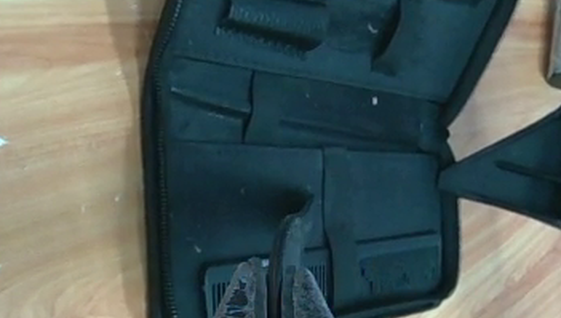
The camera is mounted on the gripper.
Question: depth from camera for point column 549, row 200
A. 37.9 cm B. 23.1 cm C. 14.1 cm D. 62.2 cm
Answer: A

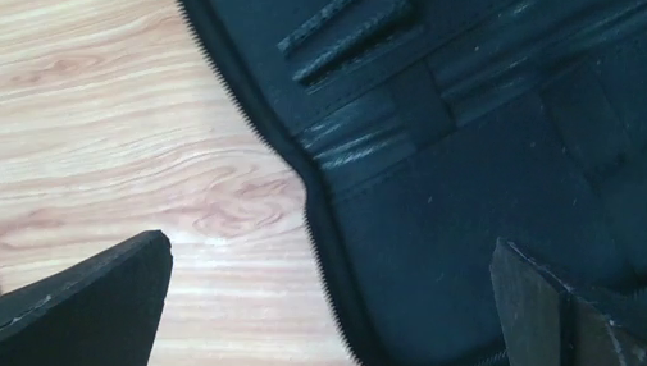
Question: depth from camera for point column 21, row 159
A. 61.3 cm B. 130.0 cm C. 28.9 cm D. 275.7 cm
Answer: C

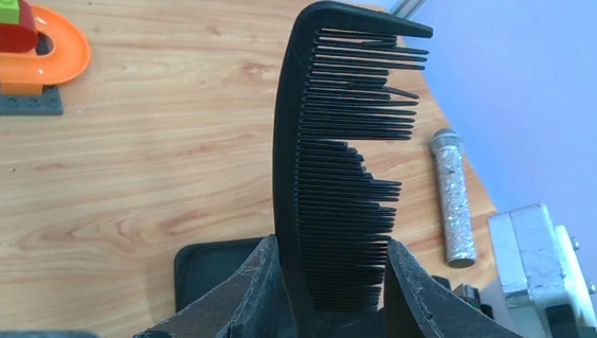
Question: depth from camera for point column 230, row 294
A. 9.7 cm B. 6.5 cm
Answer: A

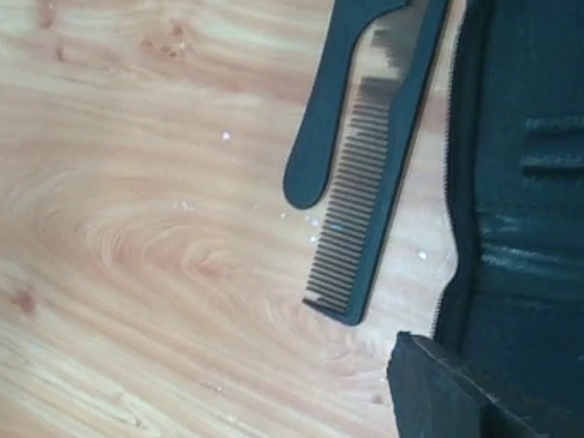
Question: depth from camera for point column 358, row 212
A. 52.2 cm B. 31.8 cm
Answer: B

